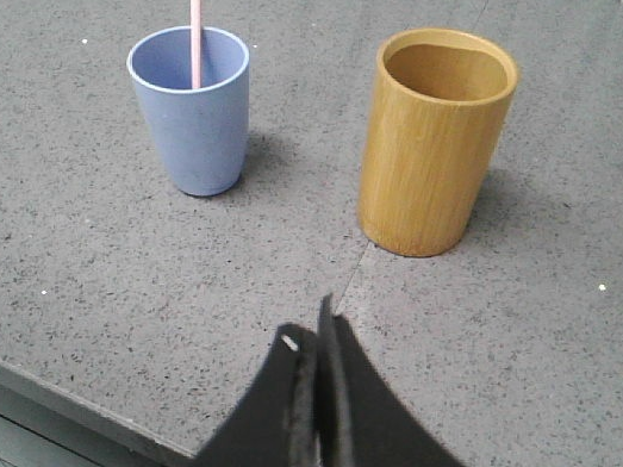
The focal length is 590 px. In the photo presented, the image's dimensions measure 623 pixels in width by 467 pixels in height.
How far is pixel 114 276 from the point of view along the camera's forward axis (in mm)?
391

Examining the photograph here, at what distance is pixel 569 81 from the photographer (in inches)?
21.98

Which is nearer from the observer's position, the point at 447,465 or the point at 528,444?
the point at 447,465

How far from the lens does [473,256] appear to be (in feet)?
1.352

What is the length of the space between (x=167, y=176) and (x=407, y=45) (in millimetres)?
209

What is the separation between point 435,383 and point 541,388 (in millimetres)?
61

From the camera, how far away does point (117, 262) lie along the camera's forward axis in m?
0.399

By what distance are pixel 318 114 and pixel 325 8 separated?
0.616ft

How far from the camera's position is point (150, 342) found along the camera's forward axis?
36.0 centimetres

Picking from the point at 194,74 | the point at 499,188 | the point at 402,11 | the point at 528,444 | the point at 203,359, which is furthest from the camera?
the point at 402,11

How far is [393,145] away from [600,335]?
176mm

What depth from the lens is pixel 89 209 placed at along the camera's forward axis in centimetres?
43.1

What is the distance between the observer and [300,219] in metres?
0.430

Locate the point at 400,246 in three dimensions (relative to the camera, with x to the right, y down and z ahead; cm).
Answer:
(6.1, 0.8, 40.2)

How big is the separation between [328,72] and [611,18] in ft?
1.093

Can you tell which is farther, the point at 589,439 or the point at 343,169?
the point at 343,169

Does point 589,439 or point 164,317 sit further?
point 164,317

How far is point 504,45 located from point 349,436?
0.596 m

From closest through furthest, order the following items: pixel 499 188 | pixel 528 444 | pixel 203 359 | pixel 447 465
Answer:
1. pixel 447 465
2. pixel 528 444
3. pixel 203 359
4. pixel 499 188

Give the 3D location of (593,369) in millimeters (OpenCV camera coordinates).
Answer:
(168, 81, 358)

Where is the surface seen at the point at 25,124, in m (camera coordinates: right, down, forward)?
(-0.242, -0.092, 0.492)

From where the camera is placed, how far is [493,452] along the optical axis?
324 millimetres

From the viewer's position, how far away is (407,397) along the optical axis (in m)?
0.342
